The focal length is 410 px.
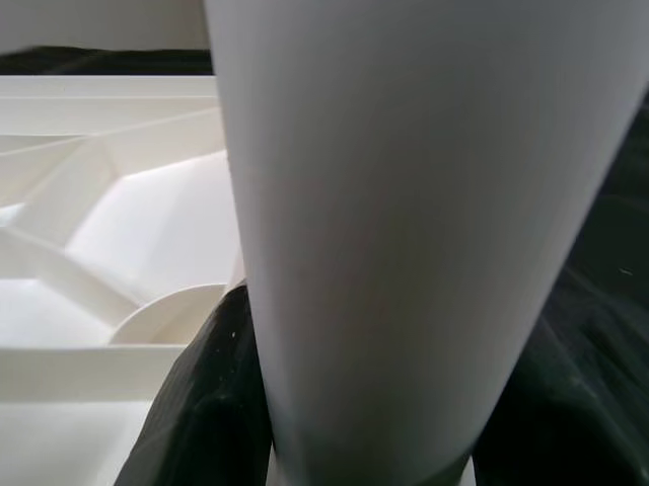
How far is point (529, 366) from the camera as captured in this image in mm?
57

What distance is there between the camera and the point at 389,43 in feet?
0.13

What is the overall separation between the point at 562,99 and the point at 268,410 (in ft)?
0.19

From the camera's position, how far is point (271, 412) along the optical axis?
64 mm

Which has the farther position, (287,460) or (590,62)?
(287,460)

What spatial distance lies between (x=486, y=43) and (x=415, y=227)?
21mm

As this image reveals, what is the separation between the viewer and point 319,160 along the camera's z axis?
0.05 m

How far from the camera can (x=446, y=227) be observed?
0.05 meters

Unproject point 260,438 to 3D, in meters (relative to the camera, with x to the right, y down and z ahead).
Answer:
(-0.010, 0.030, 0.060)

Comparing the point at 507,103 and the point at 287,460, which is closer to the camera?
the point at 507,103

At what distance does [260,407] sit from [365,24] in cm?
5.2

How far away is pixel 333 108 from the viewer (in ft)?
0.15

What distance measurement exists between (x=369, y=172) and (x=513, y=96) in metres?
0.02

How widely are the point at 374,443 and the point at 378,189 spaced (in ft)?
0.12

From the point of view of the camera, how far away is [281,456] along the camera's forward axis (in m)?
0.07

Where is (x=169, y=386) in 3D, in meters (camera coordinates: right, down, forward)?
(-0.023, 0.022, 0.061)

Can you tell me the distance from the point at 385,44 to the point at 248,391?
4.7cm

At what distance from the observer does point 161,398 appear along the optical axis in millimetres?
61

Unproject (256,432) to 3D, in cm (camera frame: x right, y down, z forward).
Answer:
(-1.0, 2.8, 5.9)

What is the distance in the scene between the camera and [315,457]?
6.1cm
